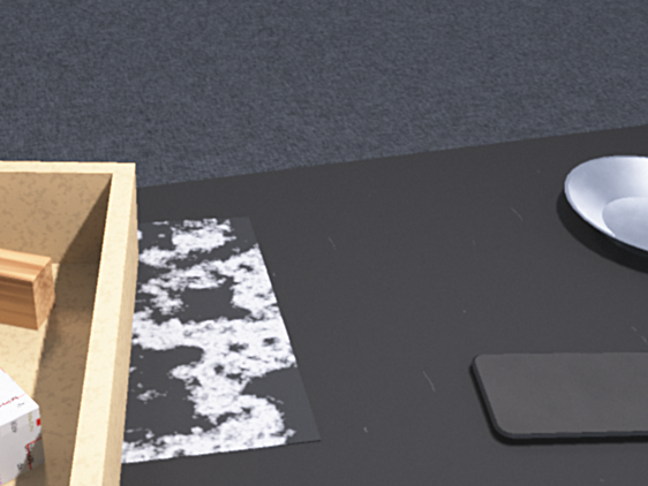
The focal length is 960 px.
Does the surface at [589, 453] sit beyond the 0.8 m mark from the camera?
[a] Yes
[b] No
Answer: [b] No
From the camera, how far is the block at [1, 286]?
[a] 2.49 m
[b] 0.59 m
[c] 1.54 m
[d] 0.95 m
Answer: [b] 0.59 m
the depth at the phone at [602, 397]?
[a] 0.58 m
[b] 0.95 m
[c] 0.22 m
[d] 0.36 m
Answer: [a] 0.58 m
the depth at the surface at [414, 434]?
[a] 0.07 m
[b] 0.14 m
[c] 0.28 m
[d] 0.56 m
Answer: [d] 0.56 m
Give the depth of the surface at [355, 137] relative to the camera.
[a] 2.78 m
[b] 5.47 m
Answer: [a] 2.78 m
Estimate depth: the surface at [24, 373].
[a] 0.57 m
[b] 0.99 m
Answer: [a] 0.57 m
